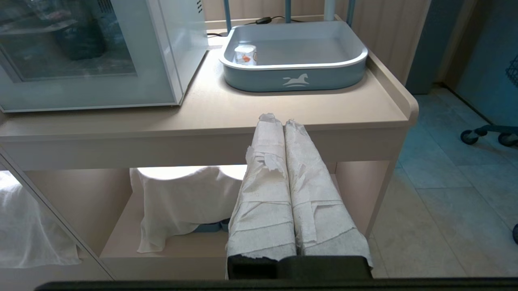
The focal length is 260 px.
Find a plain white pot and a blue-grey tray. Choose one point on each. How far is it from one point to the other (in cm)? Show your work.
Plain white pot: at (245, 54), depth ≈ 61.2 cm
Blue-grey tray: at (296, 76), depth ≈ 56.3 cm
Offset in the image plane ≈ 12.8 cm
Depth offset = 61.2 − 56.3 = 4.9 cm
Distance = √(offset in the image plane² + depth offset²) = √(12.8² + 4.9²) = 13.7 cm
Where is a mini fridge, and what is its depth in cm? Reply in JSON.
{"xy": [91, 55], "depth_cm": 48.1}
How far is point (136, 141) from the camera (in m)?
0.518
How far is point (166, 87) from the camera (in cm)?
51.3
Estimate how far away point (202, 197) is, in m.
0.785
